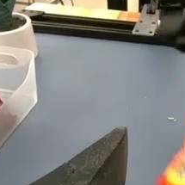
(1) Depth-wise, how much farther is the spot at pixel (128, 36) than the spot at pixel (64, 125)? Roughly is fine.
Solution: 20 cm
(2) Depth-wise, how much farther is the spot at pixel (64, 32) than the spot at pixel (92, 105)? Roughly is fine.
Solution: 21 cm
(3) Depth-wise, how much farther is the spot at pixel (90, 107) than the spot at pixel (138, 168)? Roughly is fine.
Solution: 11 cm
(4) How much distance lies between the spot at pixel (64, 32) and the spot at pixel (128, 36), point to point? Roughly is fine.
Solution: 15 cm
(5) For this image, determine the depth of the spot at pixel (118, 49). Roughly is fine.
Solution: 61 cm
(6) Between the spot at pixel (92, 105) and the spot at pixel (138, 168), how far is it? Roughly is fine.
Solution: 15 cm
